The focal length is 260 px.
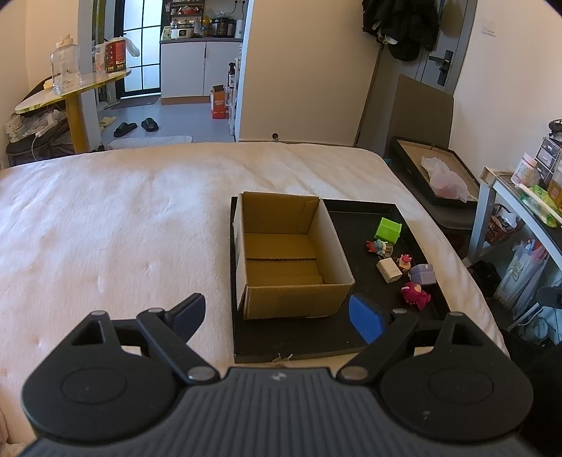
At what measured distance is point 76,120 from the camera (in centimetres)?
81.4

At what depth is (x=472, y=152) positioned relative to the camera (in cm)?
92.4

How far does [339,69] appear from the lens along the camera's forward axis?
1516 mm

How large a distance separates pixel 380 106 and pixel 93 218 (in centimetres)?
179.9

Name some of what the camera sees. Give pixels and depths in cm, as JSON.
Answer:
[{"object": "box", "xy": [292, 253], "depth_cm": 49.4}, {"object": "bed", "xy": [123, 218], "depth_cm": 52.4}]

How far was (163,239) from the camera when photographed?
49.2cm

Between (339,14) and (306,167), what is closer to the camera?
(306,167)

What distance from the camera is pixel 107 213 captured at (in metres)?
0.53

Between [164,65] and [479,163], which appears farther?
[164,65]

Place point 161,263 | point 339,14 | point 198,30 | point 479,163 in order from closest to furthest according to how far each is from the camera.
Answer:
point 161,263, point 479,163, point 339,14, point 198,30

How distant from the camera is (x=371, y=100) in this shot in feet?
5.51

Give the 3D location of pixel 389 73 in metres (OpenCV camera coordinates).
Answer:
(0.756, -1.083, 1.405)

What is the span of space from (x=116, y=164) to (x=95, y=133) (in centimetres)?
135.0

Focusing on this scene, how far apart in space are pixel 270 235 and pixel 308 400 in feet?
1.53

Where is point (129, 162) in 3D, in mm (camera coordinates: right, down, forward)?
(-466, -225, 709)

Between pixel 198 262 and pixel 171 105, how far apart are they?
270.0cm

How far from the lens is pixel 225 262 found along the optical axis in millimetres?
468

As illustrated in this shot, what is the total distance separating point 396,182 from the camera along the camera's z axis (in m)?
0.79
